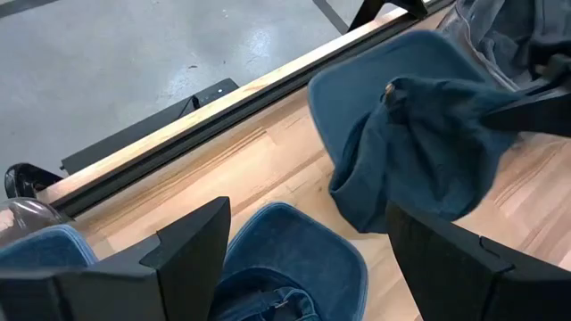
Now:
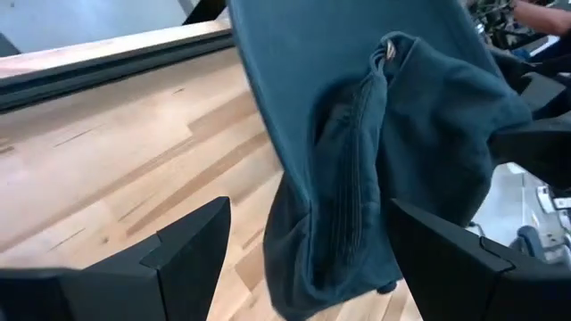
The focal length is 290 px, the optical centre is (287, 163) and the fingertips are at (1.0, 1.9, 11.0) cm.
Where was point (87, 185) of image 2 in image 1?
[306, 152]
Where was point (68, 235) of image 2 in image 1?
[299, 184]
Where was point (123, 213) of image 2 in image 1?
[328, 172]
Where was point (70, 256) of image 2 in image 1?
[300, 197]
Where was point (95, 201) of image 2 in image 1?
[311, 163]
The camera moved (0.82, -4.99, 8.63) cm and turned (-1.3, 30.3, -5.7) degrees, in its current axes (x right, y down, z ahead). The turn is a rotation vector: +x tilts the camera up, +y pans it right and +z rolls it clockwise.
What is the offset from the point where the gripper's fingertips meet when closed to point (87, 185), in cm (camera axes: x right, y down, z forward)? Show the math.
In image 1: (306, 152)
Lens distortion: small
Corrected for the turn = (306, 152) rotated by (1.3, -30.3, 5.7) degrees = (144, 137)
Disparity in x = 144 − 87 = 57 px
Pixels from centre = 144 − 287 = -143 px
Depth = (focal length × move right − pixels from centre × move ahead) / disparity = (290 × 0.82 − (-143) × 8.63) / 57 = (237.8 − (-1234.09)) / 57 = 1471.89 / 57 = 25.8 cm
Right of the camera ≈ -18.0 cm
Down from the camera ≈ 2.0 cm
From the fingertips = (right, down, depth) − fingertips = (-18.0, 2.0, 25.8) − (1.0, 1.9, 11.0) = (-19.0, 0.1, 14.8) cm
Between the fingers? no
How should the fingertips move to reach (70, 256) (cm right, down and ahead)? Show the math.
In image 1: (300, 197)
Lens distortion: small
Corrected for the turn = (300, 197) rotated by (1.3, -30.3, 5.7) degrees = (131, 187)
Disparity in y = 187 − 256 = -69 px
Pixels from centre = 187 − 163 = 24 px
Depth = (focal length × move down − pixels from centre × move ahead) / disparity = (290 × (-4.99) − 24 × 8.63) / (-69) = (-1447.1 − 207.12) / (-69) = -1654.22 / (-69) = 24.0 cm
Right of the camera ≈ -18.3 cm
Down from the camera ≈ 7.8 cm
From the fingertips = (right, down, depth) − fingertips = (-18.3, 7.8, 24.0) − (1.0, 1.9, 11.0) = (-19.3, 5.9, 13.0) cm
Between the fingers? no
